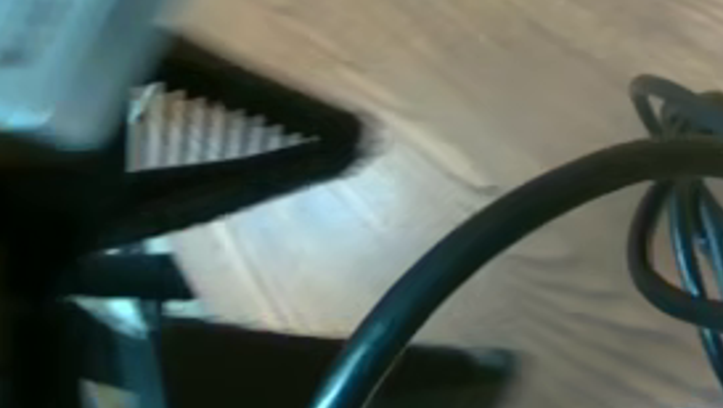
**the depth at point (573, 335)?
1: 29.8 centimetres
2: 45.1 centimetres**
2

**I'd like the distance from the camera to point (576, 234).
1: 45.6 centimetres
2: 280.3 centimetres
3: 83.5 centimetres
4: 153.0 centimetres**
1

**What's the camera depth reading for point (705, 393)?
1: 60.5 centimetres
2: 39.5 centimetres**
2

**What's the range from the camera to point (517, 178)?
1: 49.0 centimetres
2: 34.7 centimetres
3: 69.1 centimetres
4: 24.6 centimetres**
1

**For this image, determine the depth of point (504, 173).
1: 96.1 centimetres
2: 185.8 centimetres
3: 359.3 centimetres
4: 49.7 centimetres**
4

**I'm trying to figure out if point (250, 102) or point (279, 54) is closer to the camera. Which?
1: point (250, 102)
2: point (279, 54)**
1

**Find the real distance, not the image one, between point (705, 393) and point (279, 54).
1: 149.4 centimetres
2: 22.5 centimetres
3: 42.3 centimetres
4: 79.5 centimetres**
3

